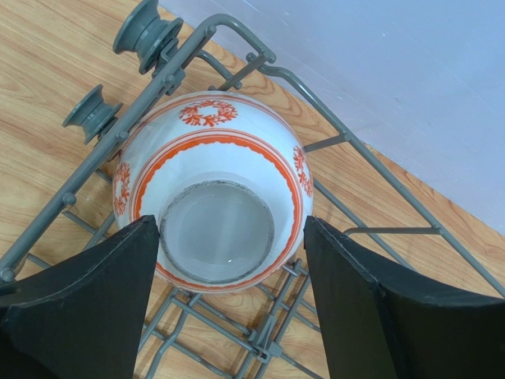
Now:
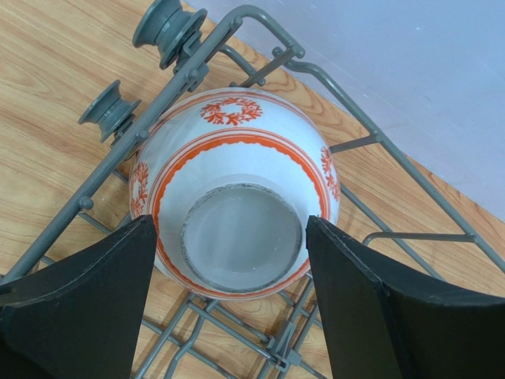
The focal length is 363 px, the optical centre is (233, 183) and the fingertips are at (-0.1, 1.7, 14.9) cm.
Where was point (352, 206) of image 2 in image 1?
[329, 203]
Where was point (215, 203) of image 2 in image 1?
[192, 199]
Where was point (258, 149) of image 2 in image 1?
[233, 148]
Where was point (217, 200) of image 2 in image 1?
[194, 197]
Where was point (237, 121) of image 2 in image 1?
[213, 122]
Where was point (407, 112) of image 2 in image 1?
[379, 113]
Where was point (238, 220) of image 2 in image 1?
[214, 215]
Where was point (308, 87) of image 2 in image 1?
[286, 89]
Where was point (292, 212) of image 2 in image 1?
[264, 207]
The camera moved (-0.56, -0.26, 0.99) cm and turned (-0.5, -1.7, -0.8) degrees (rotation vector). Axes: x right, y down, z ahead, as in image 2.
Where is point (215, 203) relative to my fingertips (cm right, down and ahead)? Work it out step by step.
Match in image 1: (192, 199)
Lens distortion: small
Corrected for the turn = (192, 199) rotated by (0.5, 1.7, 0.8) degrees = (203, 195)
Shift in x = 203 - 215 = -12 px
Pixels from centre = 203 - 233 = -30 px
Depth = (focal length × move right - pixels from centre × move ahead) / shift = (363 × (-0.56) - (-30) × 0.99) / (-12) = (-203.28 - (-29.7)) / (-12) = -173.58 / (-12) = 14.5 cm
Right of the camera = (x - centre x) × depth / focal length = (215 - 233) × 14.5 / 363 = -0.7 cm
Down from the camera = (y - centre y) × depth / focal length = (203 - 183) × 14.5 / 363 = 0.8 cm
From the fingertips = (right, down, depth) - fingertips = (-0.7, 0.8, 14.5) - (-0.1, 1.7, 14.9) = (-0.6, -0.9, -0.4) cm
Between the fingers? maybe
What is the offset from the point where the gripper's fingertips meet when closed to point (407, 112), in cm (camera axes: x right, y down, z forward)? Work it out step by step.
Match in image 1: (379, 113)
Lens distortion: small
Corrected for the turn = (379, 113) rotated by (0.5, 1.7, 0.8) degrees = (393, 111)
Shift in x = 393 - 407 = -14 px
Pixels from centre = 393 - 233 = 160 px
Depth = (focal length × move right - pixels from centre × move ahead) / shift = (363 × (-0.56) - 160 × 0.99) / (-14) = (-203.28 - 158.4) / (-14) = -361.68 / (-14) = 25.8 cm
Right of the camera = (x - centre x) × depth / focal length = (407 - 233) × 25.8 / 363 = 12.4 cm
Down from the camera = (y - centre y) × depth / focal length = (112 - 183) × 25.8 / 363 = -5.0 cm
From the fingertips = (right, down, depth) - fingertips = (12.4, -5.0, 25.8) - (-0.1, 1.7, 14.9) = (12.5, -6.7, 10.9) cm
Between the fingers? no
